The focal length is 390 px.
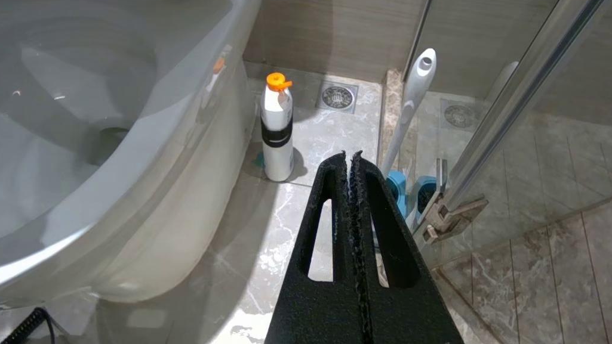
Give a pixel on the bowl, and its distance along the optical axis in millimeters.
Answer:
(46, 121), 596 millimeters

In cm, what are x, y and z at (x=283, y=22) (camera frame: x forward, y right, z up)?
(95.7, -5.8, 36.3)

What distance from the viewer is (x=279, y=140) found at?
0.73m

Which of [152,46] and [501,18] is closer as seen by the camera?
[152,46]

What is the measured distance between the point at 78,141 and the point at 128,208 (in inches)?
12.22

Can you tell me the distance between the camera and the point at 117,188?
14.75 inches

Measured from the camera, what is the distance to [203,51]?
0.49m

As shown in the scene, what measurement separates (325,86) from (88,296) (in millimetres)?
721

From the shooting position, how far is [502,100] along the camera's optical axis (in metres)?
0.33

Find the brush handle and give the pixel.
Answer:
[414,103]

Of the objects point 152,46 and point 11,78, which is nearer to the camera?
point 152,46

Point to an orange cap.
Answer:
[275, 83]

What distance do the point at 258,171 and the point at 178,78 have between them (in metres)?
0.43

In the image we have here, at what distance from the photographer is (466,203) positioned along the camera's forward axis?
17.73 inches

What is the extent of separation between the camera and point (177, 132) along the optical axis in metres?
0.43

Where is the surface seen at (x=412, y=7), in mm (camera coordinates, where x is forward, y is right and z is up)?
(865, 233, 363)

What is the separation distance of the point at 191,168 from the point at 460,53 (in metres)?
0.67

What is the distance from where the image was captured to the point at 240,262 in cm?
75.2

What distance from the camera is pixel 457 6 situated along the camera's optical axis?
0.82 metres

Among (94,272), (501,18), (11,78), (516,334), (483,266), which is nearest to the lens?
(94,272)
